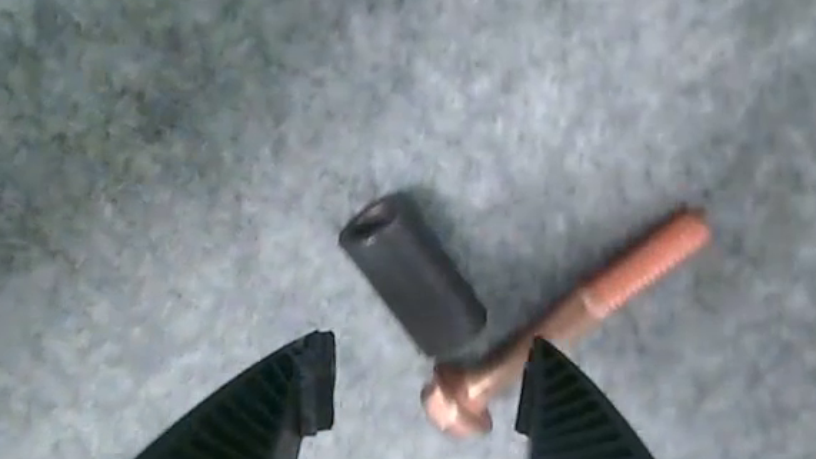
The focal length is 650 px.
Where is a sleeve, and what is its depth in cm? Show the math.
Position in the image: (413, 279)
Edge pixels: (364, 206), (470, 343)
Size in pixels = √((470 − 364)² + (343 − 206)²) = 173 px
Real size ≈ 3.8 cm
Depth = focal length × real size / size in pixels = 650 × 3.8 / 173 = 14.3 cm
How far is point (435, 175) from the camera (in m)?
0.141
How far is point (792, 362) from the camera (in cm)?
16.2
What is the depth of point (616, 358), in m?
0.163
